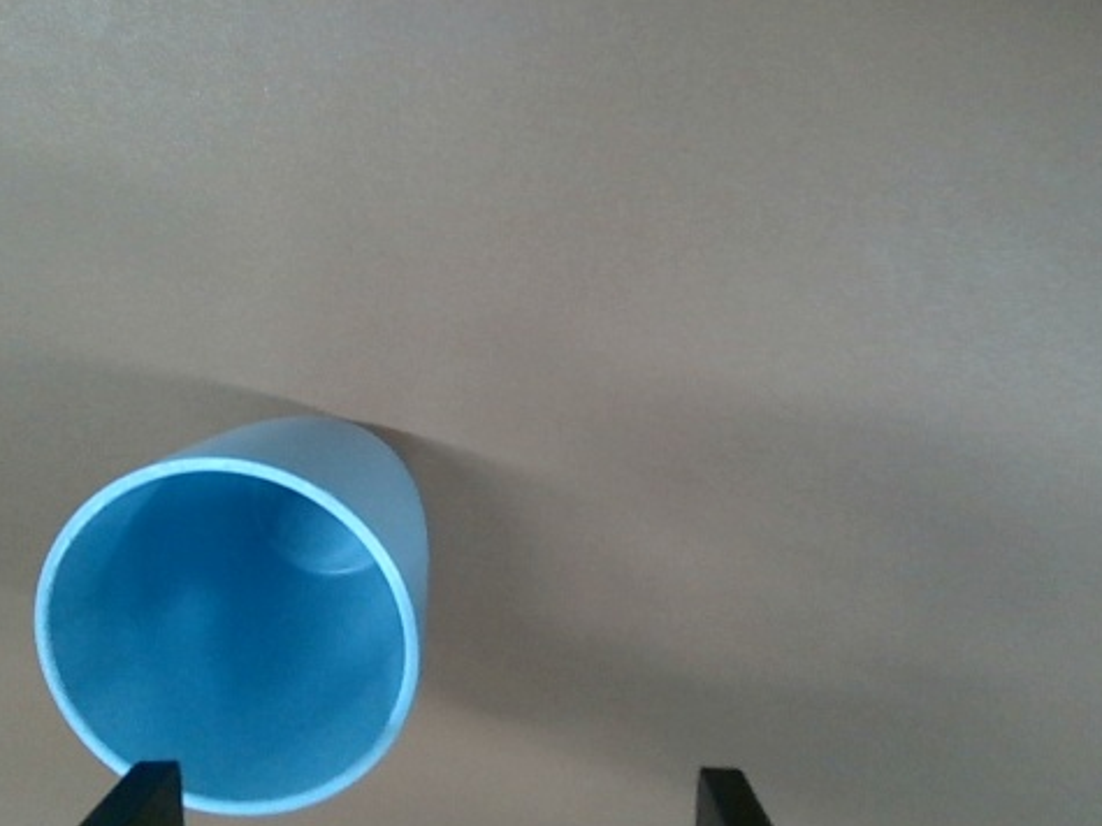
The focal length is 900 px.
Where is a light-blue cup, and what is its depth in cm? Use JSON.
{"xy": [230, 597], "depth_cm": 25.5}
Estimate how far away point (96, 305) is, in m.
0.27
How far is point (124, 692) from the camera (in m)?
0.20
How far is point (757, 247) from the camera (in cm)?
26.1
